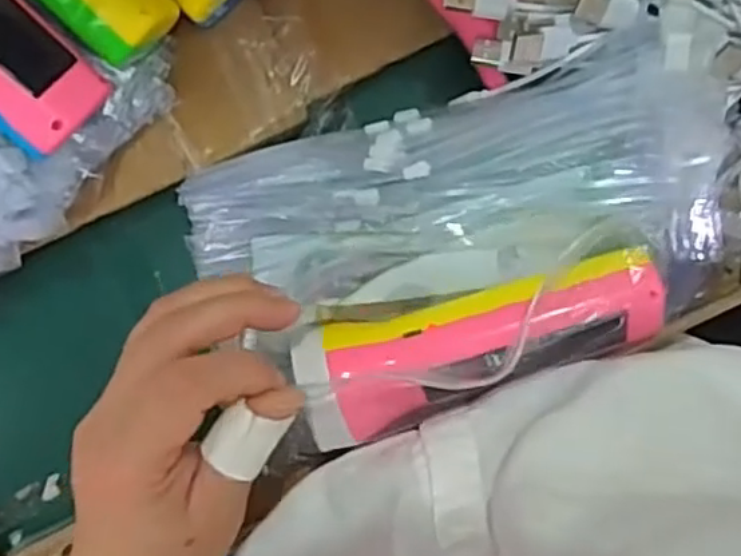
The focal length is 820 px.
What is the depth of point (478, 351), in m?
0.336
